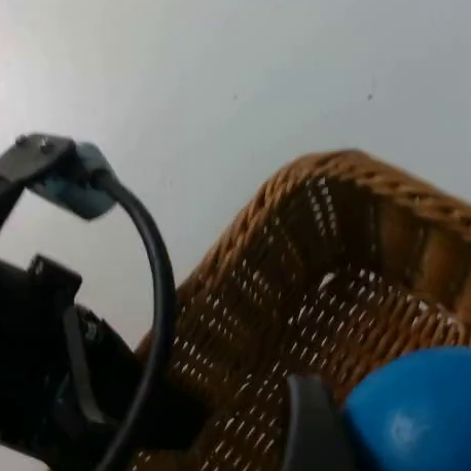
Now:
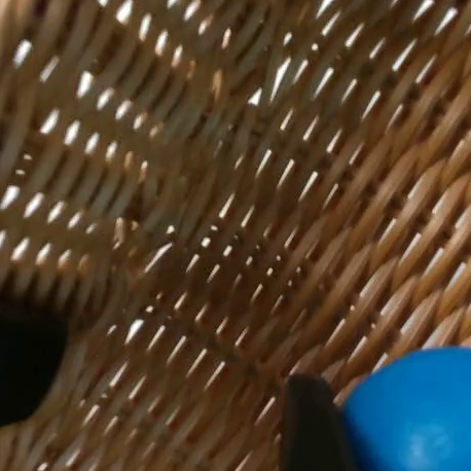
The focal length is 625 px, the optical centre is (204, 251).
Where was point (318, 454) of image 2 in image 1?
on the gripper
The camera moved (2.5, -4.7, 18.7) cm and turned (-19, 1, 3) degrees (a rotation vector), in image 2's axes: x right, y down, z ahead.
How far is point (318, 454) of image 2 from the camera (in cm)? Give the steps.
Same point in image 1: it moves with the camera, so can't triangulate
Depth by eye ~ 8.7 cm
